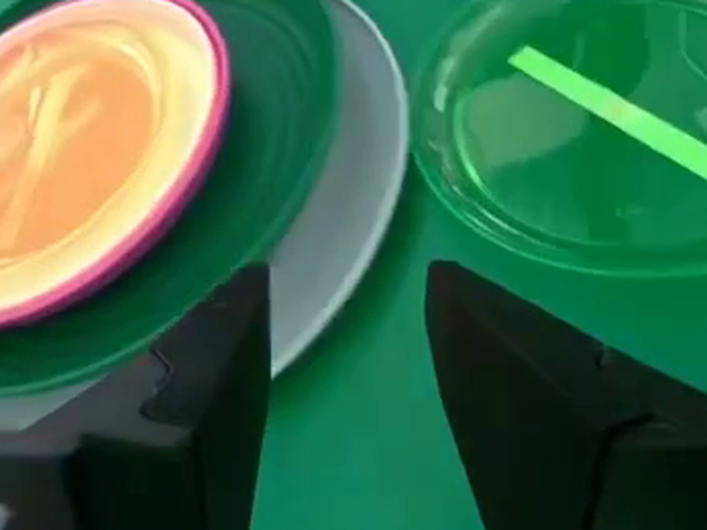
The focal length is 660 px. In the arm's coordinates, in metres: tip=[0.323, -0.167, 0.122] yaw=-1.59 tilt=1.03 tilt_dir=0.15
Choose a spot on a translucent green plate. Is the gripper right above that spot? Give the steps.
Translucent green plate: at (653, 88)
Spot straight below the gripper: (423, 479)
Gap right in the image: about 0.105 m
Gap up in the image: about 0.133 m
Image right, in the arm's axes = (cos(yaw), sin(yaw)) = (cos(-1.59), sin(-1.59)) = (-0.019, -1.000)
Image up, in the arm's axes = (-sin(yaw), cos(yaw)) = (1.000, -0.019)
Move = gap right * image right + gap up * image up = 0.105 * (-0.019, -1.000) + 0.133 * (1.000, -0.019) = (0.131, -0.108) m
New position = tip + move = (0.323, -0.167) + (0.131, -0.108) = (0.454, -0.275) m
Length of the move = sqrt(0.131^2 + (-0.108)^2) = 0.170 m
Lined up (within 0.02 m)? 0.170 >= 0.02, so no
